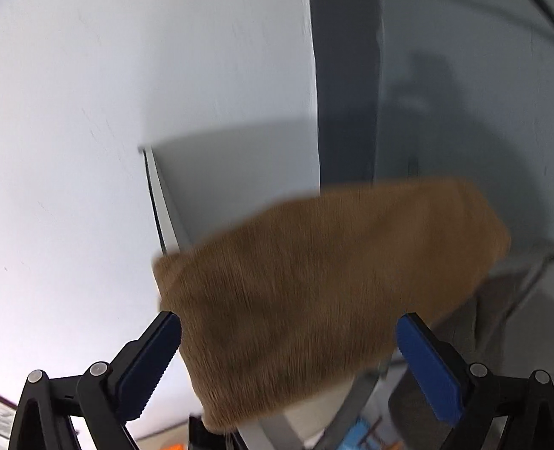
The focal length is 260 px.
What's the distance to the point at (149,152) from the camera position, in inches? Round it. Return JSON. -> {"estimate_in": 18}
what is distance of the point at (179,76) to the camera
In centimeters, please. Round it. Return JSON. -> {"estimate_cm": 43}
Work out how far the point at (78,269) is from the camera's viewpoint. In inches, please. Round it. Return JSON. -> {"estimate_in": 20}
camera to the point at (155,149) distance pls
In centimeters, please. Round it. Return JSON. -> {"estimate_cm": 49}
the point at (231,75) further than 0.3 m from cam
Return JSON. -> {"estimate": true}
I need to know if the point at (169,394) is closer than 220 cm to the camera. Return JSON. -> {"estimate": true}
